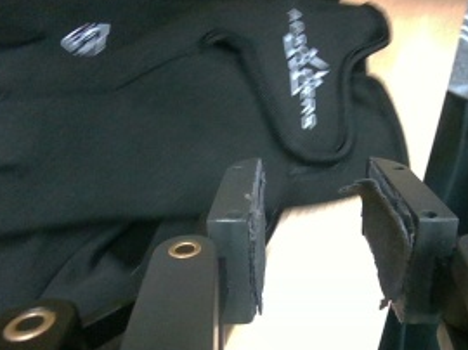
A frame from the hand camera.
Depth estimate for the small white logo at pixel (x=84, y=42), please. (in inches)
6.1 in
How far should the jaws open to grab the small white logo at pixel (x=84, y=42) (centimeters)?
1.7 cm
